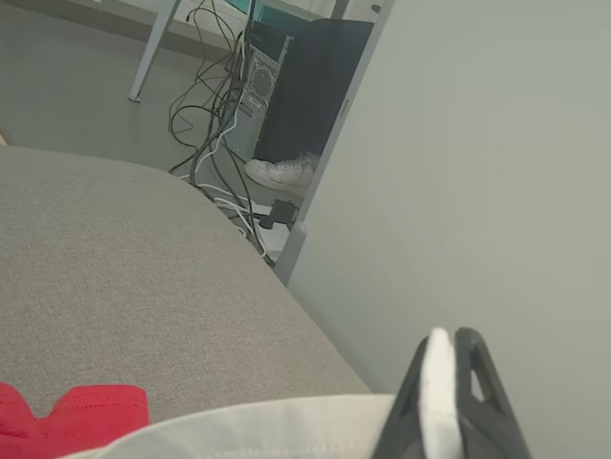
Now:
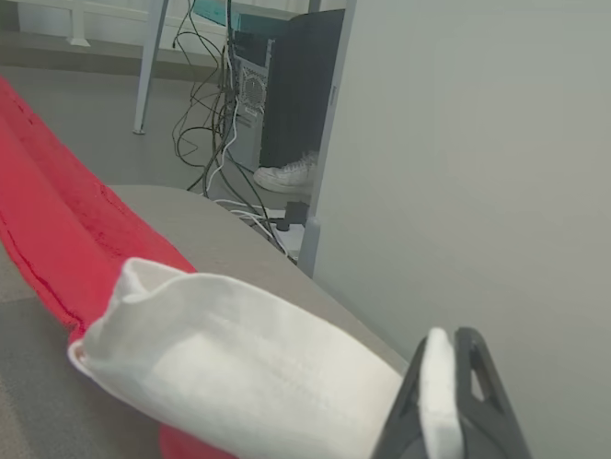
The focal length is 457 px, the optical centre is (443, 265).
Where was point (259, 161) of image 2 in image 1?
[254, 153]
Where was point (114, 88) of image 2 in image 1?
[117, 50]
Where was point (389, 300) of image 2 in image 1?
[363, 325]
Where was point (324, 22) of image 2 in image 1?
[348, 31]
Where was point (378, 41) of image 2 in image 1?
[401, 64]
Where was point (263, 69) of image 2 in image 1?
[276, 63]
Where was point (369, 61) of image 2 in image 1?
[388, 81]
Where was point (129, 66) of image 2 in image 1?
[138, 31]
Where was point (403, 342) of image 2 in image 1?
[369, 371]
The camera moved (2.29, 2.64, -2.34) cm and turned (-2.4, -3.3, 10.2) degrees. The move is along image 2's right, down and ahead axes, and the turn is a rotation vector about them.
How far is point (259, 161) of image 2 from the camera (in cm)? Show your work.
In image 1: (254, 153)
Lens distortion: small
With the camera's turn undone = (254, 153) rotated by (2.4, 3.3, -10.2) degrees = (264, 168)
Disparity in y = 168 − 161 = 7 px, too small to triangulate
Depth ≈ 131.7 cm
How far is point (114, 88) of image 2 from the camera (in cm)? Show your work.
In image 1: (117, 50)
Lens distortion: too large to triangulate
Depth ≈ 156.5 cm
